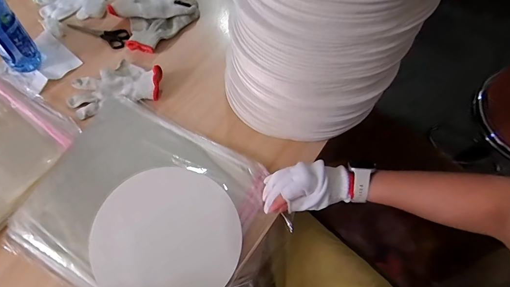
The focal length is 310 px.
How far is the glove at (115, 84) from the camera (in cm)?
62.0
